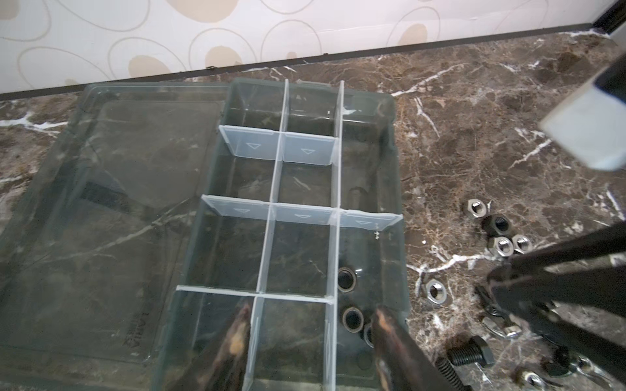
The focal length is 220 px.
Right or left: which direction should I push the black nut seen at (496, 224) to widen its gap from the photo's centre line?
Right
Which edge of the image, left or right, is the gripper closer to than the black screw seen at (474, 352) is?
Left
